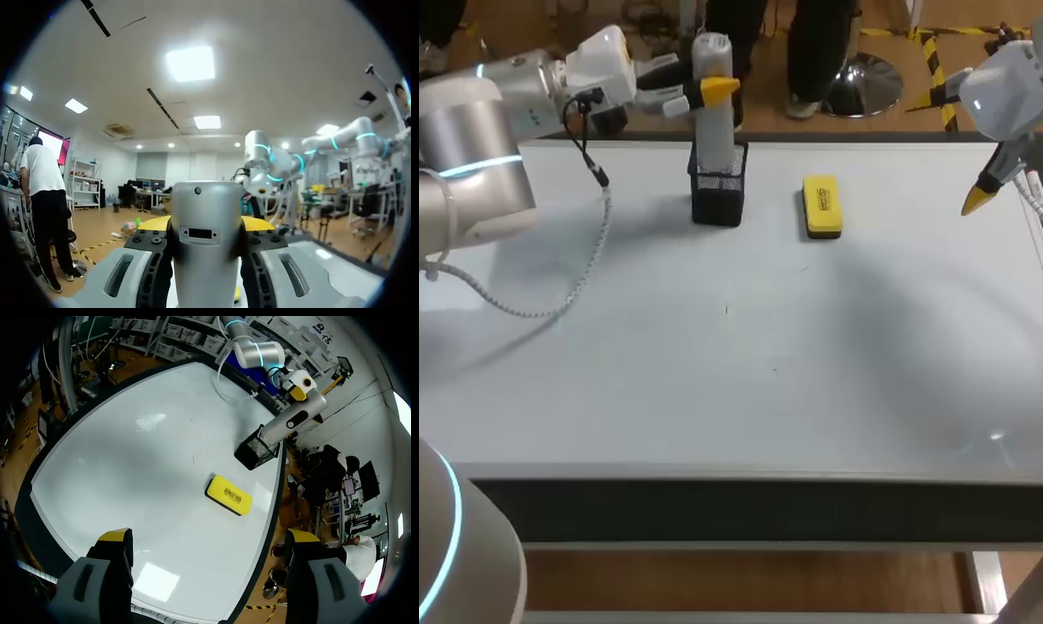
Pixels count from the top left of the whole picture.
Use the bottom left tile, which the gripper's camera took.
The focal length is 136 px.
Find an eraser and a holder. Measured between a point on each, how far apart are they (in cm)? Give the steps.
Eraser: at (229, 494), depth: about 28.9 cm
Holder: at (257, 451), depth: about 33.1 cm
Gap in the image plane: about 13.1 cm
Depth gap = 33.1 - 28.9 = 4.2 cm
Total distance = sqrt(gap in the image plane^2 + depth gap^2) = sqrt(13.1^2 + 4.2^2) = 13.8 cm
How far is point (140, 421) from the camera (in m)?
0.287
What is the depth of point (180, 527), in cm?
24.3
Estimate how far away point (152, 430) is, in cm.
29.3
